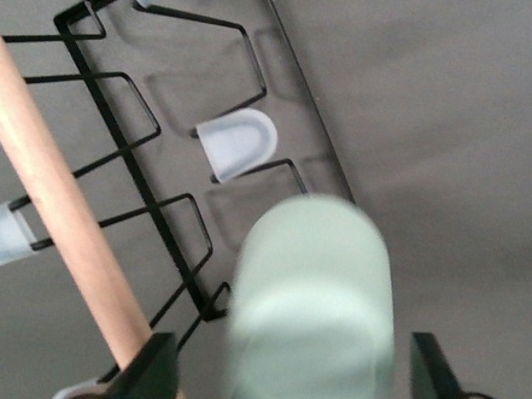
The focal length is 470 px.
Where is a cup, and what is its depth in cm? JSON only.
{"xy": [311, 322], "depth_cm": 15.5}
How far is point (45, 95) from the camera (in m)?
0.309
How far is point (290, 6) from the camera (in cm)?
28.7
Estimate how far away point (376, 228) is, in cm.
31.9
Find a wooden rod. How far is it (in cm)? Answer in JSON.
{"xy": [35, 153], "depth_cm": 13.6}
